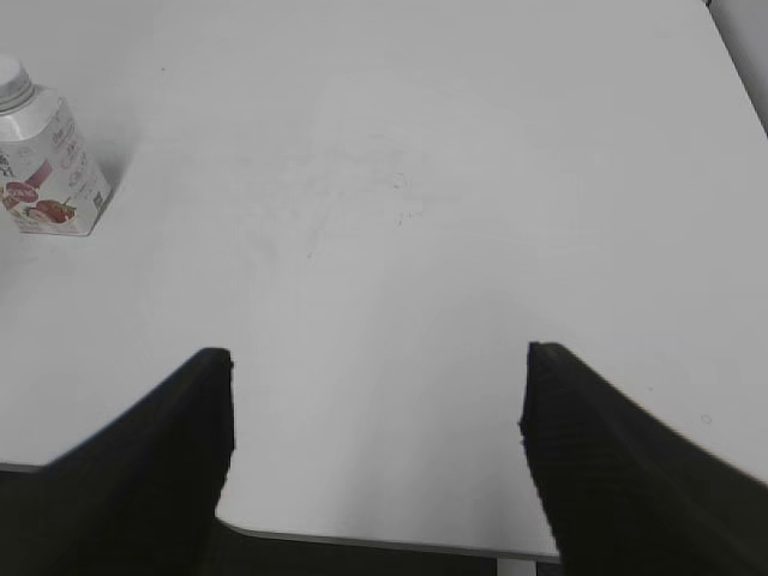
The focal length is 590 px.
[request] Scanning the photo from top to bottom, do you reach the bottle near (54,189) after the cap near (17,89)?
[reply] Yes
[request] To extend this photo's scene beyond the bottle near (54,189), continuing away from the gripper, should I add canvas on the left or right edge?
[reply] Left
